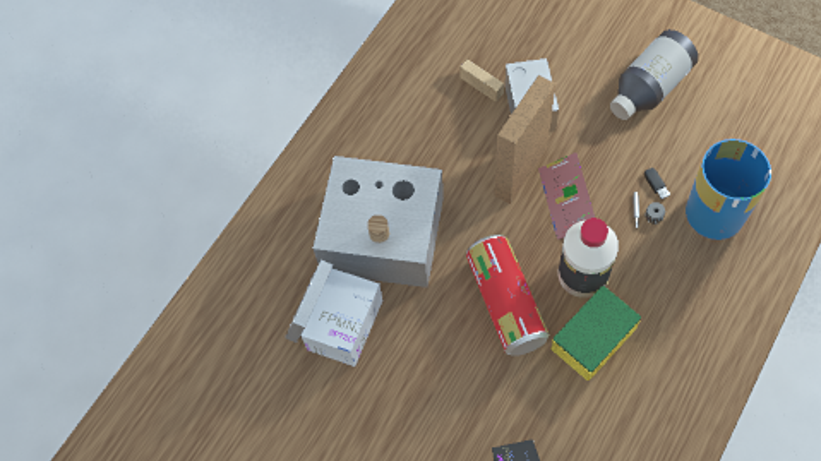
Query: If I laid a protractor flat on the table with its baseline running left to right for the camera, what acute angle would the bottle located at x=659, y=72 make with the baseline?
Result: 47 deg.
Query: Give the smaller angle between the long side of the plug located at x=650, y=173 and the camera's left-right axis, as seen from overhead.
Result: 65 deg.
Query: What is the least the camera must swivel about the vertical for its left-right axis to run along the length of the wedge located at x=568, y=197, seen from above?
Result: 80 deg.
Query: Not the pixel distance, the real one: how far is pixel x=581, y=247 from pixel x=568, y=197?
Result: 14.0 centimeters.
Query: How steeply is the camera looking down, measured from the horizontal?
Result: 65 deg.
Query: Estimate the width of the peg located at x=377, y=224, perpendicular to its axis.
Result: 2.3 centimeters.
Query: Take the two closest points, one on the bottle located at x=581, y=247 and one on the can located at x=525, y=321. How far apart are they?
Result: 4.3 centimeters.
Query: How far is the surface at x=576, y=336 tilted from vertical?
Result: 90 deg.
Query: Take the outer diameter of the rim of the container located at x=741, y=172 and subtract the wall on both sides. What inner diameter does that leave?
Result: 7.4 centimeters.
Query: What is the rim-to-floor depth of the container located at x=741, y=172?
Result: 10.8 centimeters.
